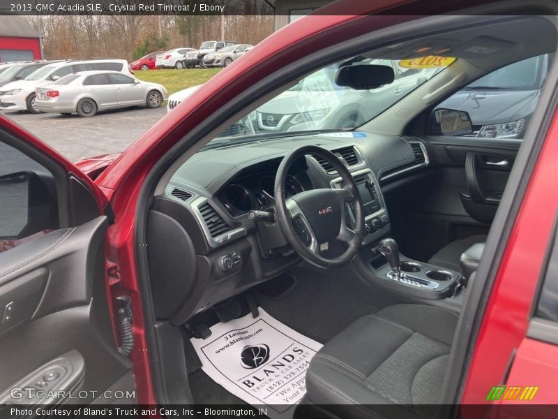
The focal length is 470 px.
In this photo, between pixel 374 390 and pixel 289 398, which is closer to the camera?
pixel 374 390

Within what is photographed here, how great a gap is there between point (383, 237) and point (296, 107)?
1.08 metres

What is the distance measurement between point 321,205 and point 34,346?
4.12 ft

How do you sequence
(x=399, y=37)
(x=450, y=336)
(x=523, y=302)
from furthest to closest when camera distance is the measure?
(x=450, y=336) > (x=399, y=37) > (x=523, y=302)

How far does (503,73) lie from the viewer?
284 cm

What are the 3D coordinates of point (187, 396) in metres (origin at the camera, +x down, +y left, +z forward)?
(0.76, 0.37, 1.92)

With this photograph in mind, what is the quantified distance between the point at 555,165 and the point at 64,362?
1.38 metres

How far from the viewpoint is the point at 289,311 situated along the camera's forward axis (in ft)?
8.54

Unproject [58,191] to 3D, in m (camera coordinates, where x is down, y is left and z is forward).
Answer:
(-0.05, 0.67, 1.44)

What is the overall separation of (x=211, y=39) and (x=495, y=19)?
1194 inches

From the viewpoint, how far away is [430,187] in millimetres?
3273

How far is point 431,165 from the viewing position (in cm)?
327

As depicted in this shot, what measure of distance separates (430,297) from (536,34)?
1.33 metres

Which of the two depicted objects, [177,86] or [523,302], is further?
[177,86]

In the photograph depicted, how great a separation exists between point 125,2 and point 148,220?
6.58 ft

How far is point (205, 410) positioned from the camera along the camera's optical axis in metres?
2.04

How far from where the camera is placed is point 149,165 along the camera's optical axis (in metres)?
1.66

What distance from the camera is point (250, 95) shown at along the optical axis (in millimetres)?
1444

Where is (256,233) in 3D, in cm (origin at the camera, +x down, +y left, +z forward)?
(11, 10, 217)

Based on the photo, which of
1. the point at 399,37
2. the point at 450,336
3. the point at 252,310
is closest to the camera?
the point at 399,37

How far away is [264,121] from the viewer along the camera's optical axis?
2945mm

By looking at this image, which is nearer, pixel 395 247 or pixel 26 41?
pixel 395 247

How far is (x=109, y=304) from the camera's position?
1.57 m
